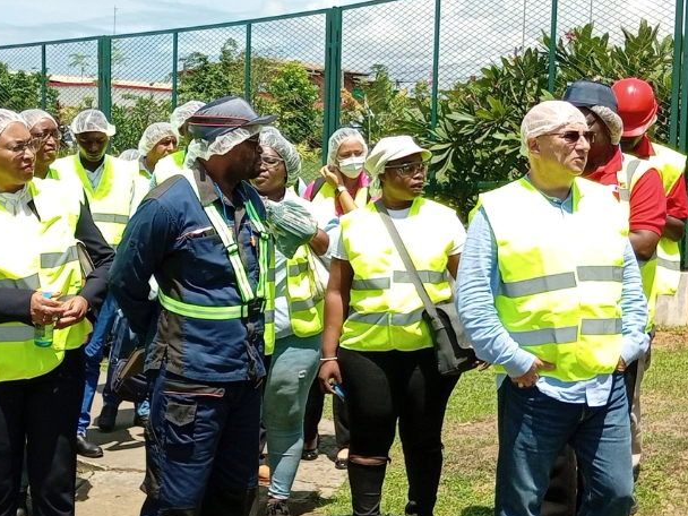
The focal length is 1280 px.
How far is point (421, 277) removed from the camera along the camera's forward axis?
19.5 ft

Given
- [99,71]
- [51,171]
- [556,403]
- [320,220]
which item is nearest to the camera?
[556,403]

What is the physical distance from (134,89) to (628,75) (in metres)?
6.75

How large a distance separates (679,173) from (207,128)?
2366 millimetres

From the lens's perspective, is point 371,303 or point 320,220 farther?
point 320,220

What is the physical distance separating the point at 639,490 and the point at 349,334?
81.4 inches

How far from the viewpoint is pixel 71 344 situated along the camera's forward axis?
5.23 m

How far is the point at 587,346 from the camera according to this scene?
4.89m

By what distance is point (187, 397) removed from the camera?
5.04m

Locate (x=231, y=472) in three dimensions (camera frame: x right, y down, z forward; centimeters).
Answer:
(-47, 90, 530)

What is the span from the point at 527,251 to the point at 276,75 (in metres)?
9.94

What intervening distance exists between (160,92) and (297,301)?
31.7 feet

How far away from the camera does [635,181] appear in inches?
232

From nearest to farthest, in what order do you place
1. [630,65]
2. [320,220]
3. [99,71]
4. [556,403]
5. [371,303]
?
[556,403] < [371,303] < [320,220] < [630,65] < [99,71]

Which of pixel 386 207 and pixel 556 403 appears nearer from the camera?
pixel 556 403

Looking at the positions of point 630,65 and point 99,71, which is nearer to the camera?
point 630,65

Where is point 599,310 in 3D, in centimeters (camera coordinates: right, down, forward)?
(97, 20, 492)

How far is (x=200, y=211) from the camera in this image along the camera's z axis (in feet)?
16.8

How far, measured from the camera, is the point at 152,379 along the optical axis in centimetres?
519

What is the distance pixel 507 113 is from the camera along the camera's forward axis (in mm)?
12681

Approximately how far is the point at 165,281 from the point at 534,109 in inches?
63.2

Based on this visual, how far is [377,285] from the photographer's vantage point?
5.91 metres

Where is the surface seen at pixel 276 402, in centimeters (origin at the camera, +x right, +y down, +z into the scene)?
(-35, 75, 656)
